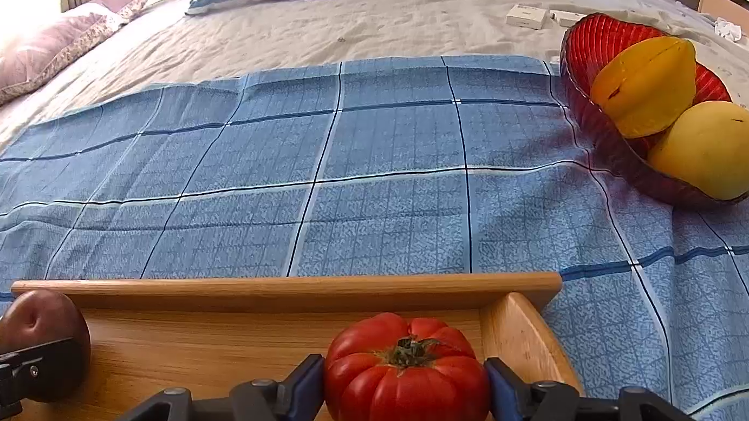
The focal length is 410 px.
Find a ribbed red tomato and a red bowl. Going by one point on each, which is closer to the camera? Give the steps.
Ribbed red tomato: at (405, 386), depth: about 11.2 cm
Red bowl: at (592, 44), depth: about 29.9 cm
Compare the depths: 11.2 < 29.9
Closer to the camera: ribbed red tomato
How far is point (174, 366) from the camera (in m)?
0.18
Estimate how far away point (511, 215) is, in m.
0.25
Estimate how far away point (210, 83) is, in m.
0.40
